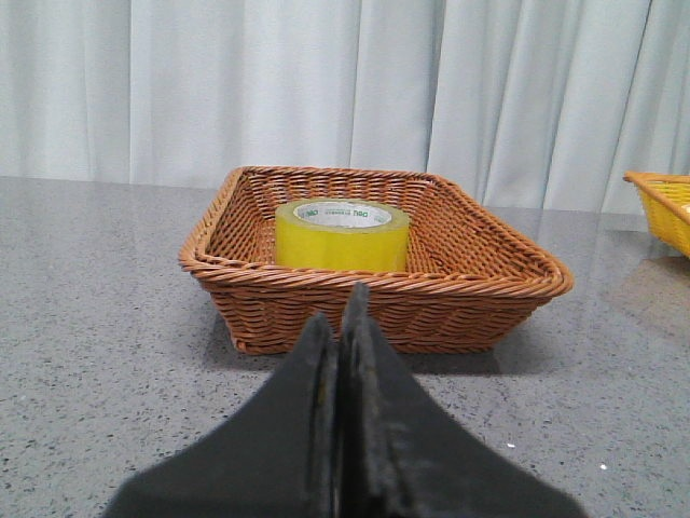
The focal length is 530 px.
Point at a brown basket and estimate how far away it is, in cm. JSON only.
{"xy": [478, 277], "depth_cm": 30.7}
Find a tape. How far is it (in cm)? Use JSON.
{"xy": [321, 232], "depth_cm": 38.5}
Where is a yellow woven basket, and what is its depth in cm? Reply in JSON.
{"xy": [662, 199], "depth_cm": 57.1}
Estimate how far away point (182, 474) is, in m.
0.062
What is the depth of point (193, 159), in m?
0.773
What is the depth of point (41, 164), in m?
0.765
